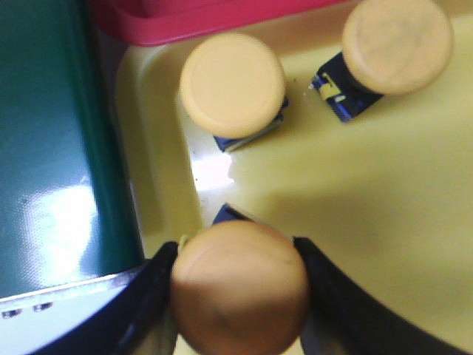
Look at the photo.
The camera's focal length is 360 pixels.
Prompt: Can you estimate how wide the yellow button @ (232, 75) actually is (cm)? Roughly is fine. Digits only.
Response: 4

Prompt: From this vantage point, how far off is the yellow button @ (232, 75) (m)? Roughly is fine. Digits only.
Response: 0.13

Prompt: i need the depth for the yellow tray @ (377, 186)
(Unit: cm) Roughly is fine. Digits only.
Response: 20

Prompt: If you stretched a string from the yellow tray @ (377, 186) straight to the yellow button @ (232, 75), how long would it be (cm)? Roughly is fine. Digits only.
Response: 12

